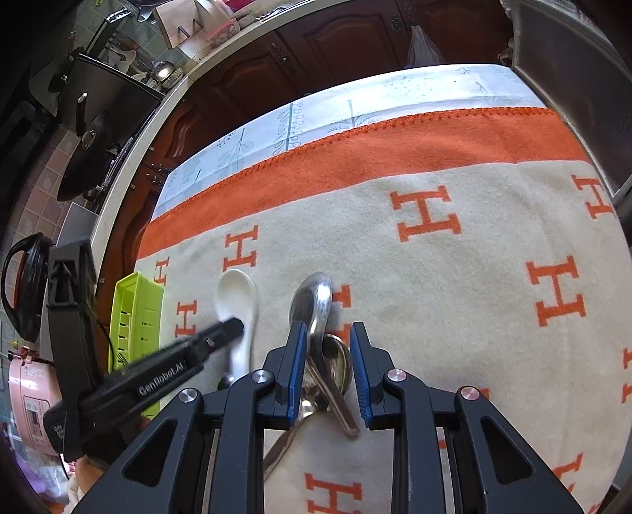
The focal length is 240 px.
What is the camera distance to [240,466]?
0.041 metres

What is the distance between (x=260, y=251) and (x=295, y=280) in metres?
0.052

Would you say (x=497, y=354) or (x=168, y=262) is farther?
(x=168, y=262)

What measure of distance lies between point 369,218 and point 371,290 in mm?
57

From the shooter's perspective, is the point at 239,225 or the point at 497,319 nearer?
the point at 497,319

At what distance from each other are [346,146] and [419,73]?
170 millimetres

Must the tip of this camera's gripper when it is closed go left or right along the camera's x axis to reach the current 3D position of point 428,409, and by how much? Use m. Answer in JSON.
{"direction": "right", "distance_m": 0.029}

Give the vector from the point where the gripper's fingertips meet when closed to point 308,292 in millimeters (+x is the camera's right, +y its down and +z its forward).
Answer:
(-14, -22, 39)

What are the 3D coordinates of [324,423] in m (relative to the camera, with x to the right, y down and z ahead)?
(-0.002, 0.108, 0.150)

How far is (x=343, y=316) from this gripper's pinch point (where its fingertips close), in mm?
42

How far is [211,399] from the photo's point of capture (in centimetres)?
6.8

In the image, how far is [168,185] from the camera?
1.340 feet

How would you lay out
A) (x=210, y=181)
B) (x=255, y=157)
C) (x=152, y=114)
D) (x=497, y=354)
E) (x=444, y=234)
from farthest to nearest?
1. (x=152, y=114)
2. (x=210, y=181)
3. (x=255, y=157)
4. (x=444, y=234)
5. (x=497, y=354)

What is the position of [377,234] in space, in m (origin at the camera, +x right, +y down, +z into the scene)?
(0.037, -0.028, 0.177)

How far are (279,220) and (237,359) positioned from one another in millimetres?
134

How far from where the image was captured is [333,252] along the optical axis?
0.616 feet

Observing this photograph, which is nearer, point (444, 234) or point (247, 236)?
point (444, 234)

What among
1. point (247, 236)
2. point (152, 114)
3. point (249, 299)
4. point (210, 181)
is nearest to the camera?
point (249, 299)

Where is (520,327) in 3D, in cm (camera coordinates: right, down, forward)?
(12.3, 3.5, 11.5)

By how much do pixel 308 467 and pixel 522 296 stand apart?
0.196 meters

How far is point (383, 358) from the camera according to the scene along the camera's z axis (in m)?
0.089

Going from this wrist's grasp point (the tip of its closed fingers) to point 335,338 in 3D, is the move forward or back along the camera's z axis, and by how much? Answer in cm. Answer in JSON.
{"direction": "forward", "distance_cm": 2.5}

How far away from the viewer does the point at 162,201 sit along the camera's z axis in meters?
0.393

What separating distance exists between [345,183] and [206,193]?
213 mm

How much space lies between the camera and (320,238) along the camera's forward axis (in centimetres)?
19.7

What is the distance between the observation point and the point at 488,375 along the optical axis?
4.58 inches

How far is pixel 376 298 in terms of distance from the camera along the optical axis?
163 mm
